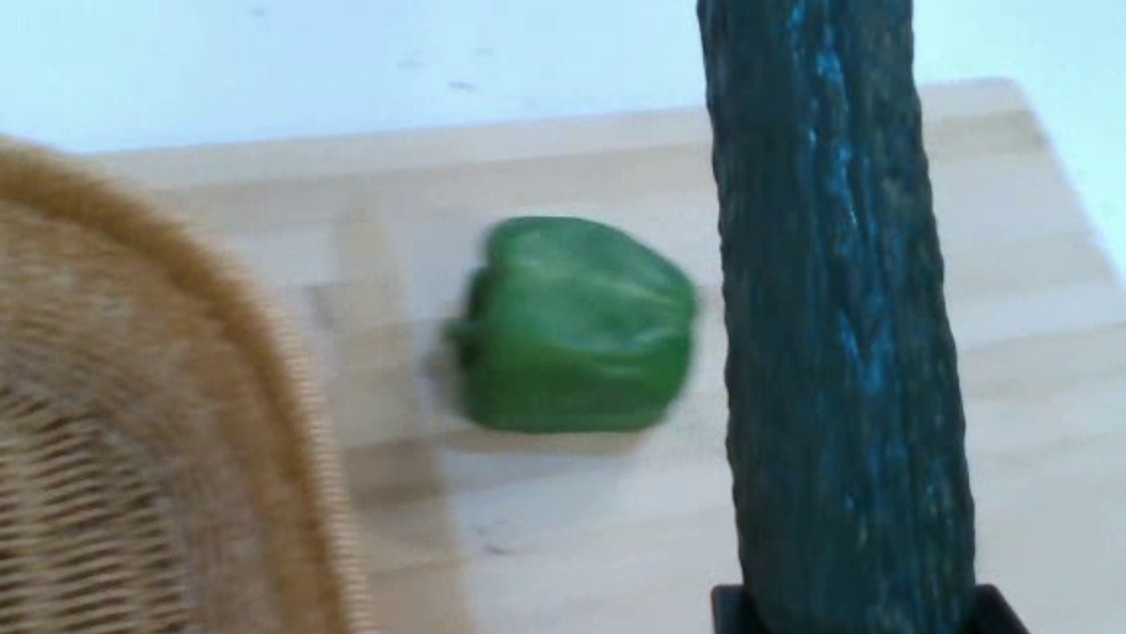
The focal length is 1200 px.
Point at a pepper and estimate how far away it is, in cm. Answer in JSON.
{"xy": [570, 336], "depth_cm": 39.0}
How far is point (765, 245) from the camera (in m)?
0.166
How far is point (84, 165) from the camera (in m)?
0.372
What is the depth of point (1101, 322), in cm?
52.9
